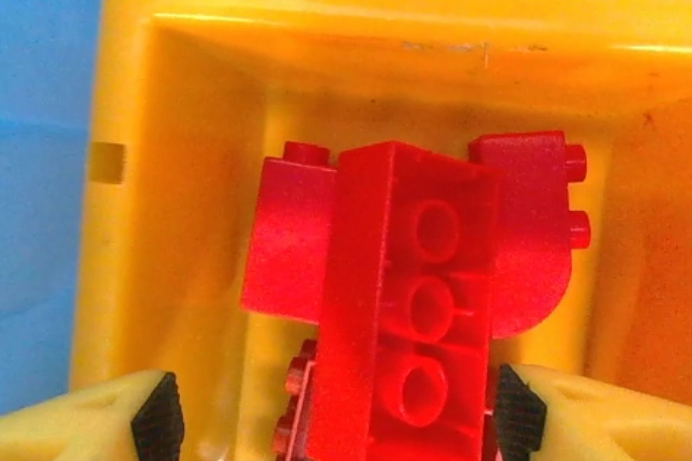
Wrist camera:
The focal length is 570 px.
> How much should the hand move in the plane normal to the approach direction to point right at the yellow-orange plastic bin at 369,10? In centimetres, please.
You'd move 0.5 cm right and 5.7 cm up.
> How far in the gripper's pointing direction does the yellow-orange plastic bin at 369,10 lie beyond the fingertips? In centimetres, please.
Around 2.4 cm to go.
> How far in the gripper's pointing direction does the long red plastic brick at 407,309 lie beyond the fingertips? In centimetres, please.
Around 2.2 cm to go.
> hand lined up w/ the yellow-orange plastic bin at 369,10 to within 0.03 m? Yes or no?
No.
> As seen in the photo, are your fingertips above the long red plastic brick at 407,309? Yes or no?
No.
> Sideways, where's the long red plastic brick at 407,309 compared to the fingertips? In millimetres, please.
Just about 14 mm right.
